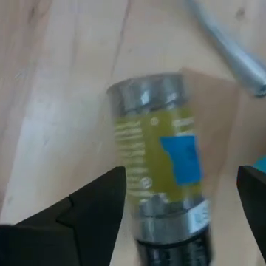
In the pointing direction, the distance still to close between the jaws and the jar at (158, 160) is 0.008m.
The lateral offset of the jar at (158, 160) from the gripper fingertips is 0.013m left.
